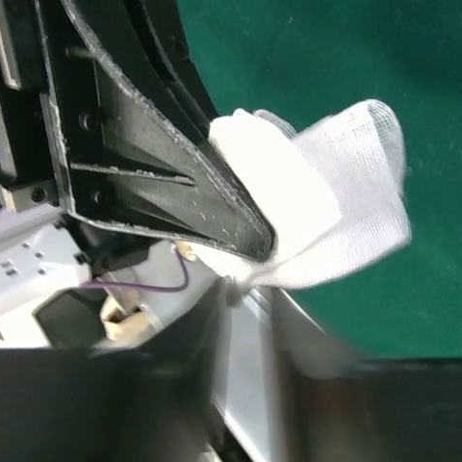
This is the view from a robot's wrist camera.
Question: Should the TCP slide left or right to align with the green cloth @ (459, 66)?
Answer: right

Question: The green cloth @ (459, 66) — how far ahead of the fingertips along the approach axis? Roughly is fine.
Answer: 10 centimeters

